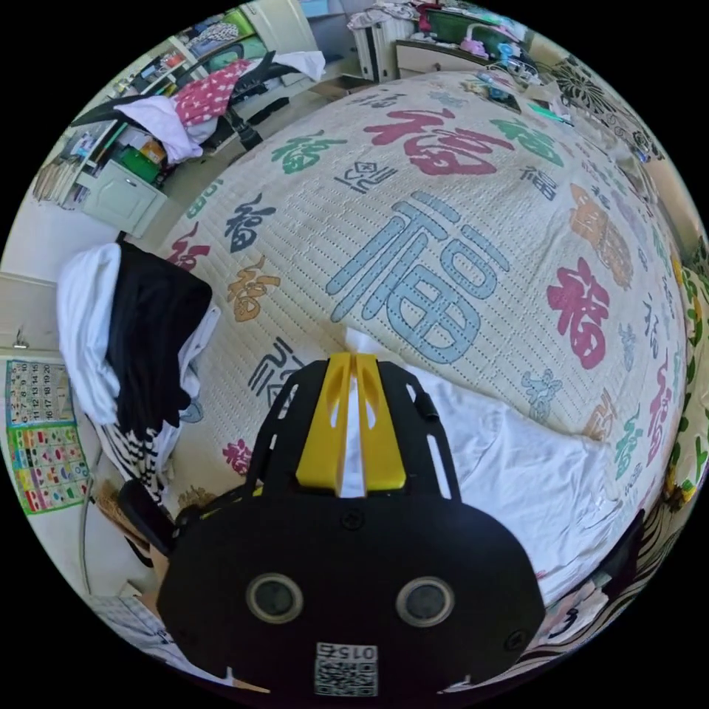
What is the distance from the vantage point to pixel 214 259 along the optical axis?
5.46 inches

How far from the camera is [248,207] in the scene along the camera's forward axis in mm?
141

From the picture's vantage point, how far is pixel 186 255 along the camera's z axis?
146 mm

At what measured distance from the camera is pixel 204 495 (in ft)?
0.450

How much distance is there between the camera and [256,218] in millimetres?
138

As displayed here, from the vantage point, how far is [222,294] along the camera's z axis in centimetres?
13.6

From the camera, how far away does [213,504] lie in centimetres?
13.1

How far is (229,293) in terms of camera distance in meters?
0.135

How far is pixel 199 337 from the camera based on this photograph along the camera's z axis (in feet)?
0.443
